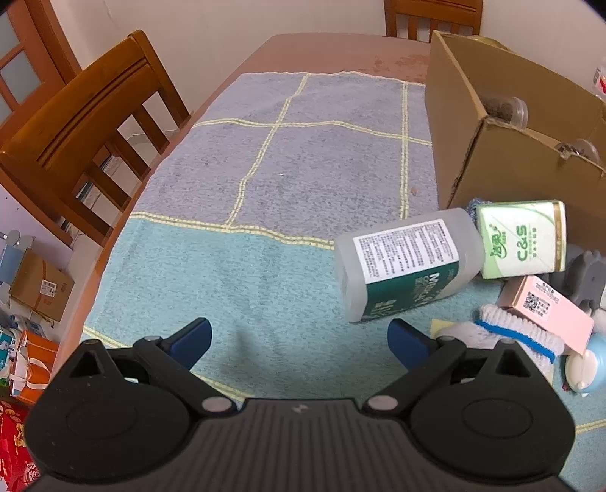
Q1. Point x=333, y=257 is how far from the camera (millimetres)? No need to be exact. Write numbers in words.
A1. two hundred twelve millimetres

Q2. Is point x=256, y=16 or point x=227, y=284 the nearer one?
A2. point x=227, y=284

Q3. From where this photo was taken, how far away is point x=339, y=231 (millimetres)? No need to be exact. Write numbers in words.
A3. two hundred twenty-five millimetres

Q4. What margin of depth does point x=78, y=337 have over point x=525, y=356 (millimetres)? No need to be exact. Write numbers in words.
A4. one hundred twenty-nine millimetres

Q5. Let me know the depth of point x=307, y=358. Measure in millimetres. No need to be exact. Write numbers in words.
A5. one hundred seventy-eight millimetres

